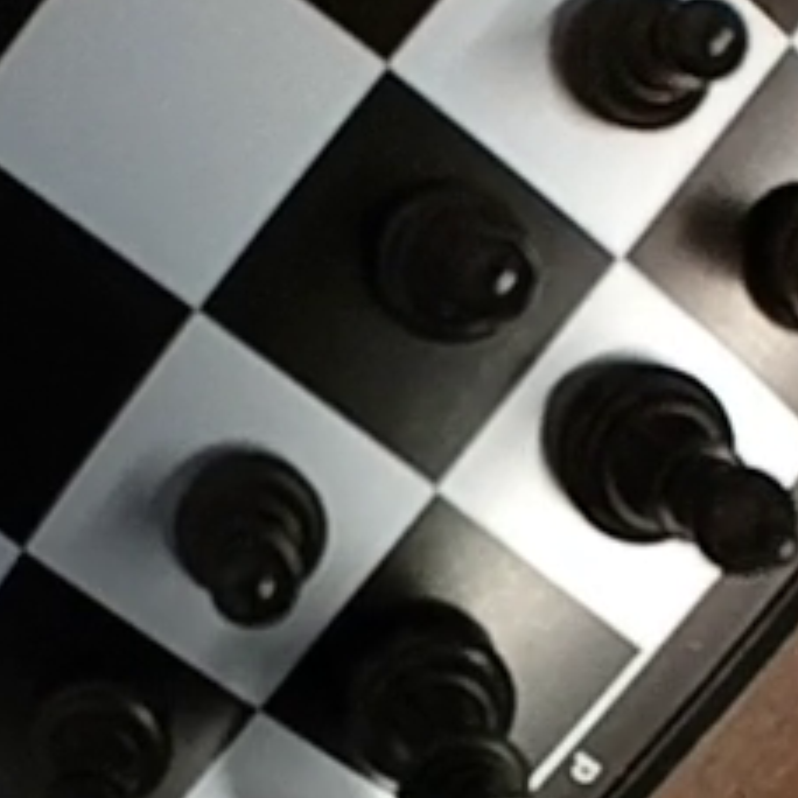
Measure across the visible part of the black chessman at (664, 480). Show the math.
Real span ~ 1.7 cm
Edges: (602, 528), (730, 431)
Span in pixels = sqrt((730 - 602)**2 + (528 - 431)**2) = 161 px
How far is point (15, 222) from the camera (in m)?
0.11
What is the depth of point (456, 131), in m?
0.11
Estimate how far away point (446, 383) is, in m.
0.12
